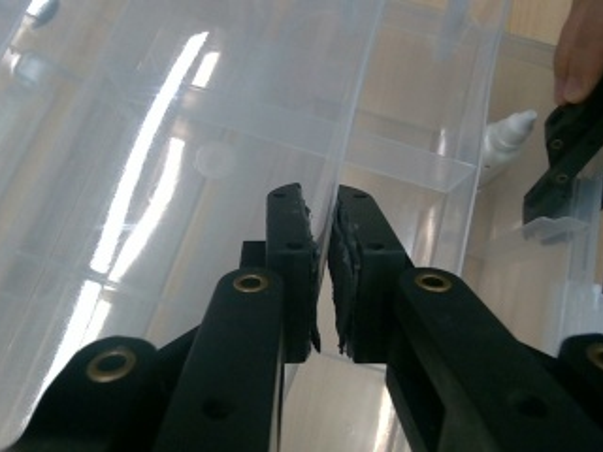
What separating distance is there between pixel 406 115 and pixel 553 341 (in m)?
0.201

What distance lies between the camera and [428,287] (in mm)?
74

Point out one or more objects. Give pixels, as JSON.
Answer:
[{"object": "lid", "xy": [334, 159]}]

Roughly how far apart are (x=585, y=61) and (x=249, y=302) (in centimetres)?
19.1

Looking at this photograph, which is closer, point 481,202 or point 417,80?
point 481,202

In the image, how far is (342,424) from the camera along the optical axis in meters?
0.273

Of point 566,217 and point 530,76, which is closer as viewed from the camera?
point 566,217

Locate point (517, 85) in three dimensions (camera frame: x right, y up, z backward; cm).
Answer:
(18.2, 11.9, -35.0)

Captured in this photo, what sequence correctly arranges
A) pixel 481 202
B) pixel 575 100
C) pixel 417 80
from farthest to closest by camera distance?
pixel 417 80
pixel 481 202
pixel 575 100

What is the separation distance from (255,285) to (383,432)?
24.1cm

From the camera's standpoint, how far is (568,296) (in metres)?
0.208

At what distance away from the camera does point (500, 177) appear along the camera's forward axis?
325mm

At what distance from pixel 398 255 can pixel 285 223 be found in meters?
0.028

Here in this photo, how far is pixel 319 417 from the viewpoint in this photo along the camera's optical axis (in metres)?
0.273

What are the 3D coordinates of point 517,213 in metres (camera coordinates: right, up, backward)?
(0.165, 0.009, -0.319)

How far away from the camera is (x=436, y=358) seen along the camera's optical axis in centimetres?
5.9

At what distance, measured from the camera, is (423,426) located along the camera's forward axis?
66 millimetres

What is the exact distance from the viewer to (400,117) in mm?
336
